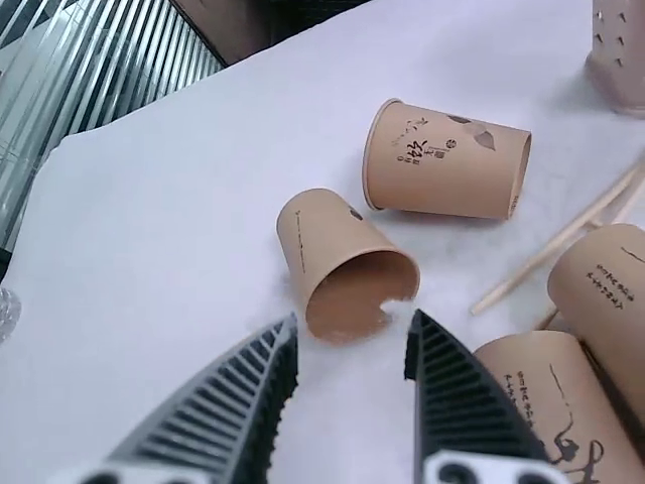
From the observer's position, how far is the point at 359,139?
37.8 centimetres

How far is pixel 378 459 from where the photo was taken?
249 millimetres

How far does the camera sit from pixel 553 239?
0.872 feet

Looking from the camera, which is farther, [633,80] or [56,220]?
[56,220]

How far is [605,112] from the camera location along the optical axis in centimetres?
29.2

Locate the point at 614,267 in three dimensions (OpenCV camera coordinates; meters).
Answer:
(0.124, 0.011, 0.194)

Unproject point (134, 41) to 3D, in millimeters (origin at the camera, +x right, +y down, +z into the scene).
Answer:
(-348, -369, 845)

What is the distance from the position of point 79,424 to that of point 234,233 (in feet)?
0.630

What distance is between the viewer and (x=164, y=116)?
54.0cm

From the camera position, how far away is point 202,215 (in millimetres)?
420

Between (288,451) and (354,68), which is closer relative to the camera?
(288,451)

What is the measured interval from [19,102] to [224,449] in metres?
0.798

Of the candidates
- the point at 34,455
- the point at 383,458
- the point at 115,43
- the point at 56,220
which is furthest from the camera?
the point at 115,43

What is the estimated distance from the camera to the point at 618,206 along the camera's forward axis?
0.260m

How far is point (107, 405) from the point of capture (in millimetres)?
355

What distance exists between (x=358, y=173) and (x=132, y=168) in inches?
11.35

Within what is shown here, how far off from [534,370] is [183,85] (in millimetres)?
923

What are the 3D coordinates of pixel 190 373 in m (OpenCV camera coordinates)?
(-0.097, 0.097, 0.334)

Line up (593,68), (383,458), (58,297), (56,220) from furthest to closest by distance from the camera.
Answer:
(56,220)
(58,297)
(593,68)
(383,458)

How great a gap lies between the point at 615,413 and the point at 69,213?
0.545 metres

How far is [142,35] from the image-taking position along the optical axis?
2.834 ft

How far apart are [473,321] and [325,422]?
0.106 meters

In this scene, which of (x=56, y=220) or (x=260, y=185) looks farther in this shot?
(x=56, y=220)
